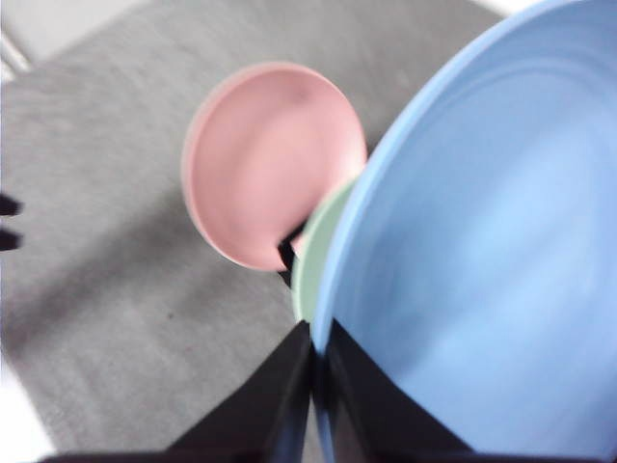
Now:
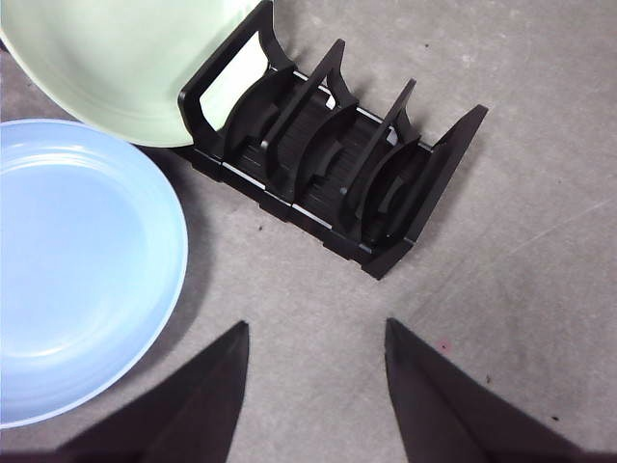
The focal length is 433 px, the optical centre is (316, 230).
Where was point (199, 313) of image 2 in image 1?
out of view
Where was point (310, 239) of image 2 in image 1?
out of view
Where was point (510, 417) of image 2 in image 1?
on the gripper
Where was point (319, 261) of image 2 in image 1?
out of view
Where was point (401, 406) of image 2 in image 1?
on the gripper
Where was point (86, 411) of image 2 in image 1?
out of view
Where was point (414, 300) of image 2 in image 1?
out of view
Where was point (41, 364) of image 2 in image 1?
out of view
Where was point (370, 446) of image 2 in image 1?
out of view
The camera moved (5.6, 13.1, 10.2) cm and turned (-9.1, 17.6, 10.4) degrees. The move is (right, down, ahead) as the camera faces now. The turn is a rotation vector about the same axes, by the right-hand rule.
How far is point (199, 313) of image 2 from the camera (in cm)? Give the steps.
Match in image 1: out of view, so can't triangulate
Estimated depth ≈ 30.1 cm
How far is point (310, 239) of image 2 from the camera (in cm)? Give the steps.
Match in image 1: out of view, so can't triangulate
Estimated depth ≈ 33.0 cm
